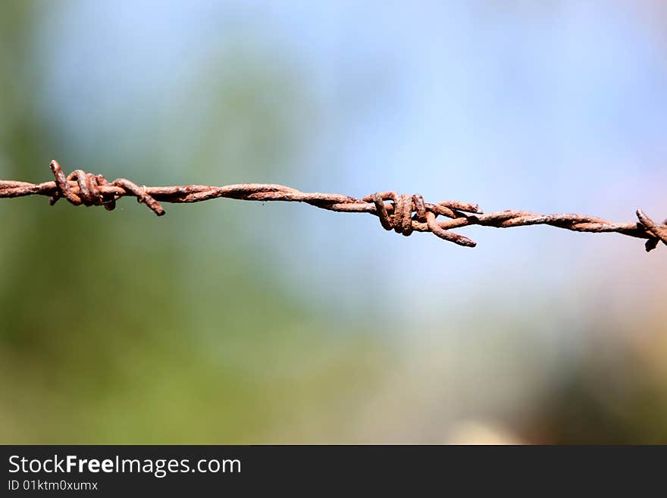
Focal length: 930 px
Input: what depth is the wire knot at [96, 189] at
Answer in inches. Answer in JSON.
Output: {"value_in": 11.4}
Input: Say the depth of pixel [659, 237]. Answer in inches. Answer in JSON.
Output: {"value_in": 11.3}
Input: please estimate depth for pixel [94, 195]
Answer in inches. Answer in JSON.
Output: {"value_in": 11.3}
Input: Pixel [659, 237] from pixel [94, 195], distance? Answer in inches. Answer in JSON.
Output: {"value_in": 6.9}
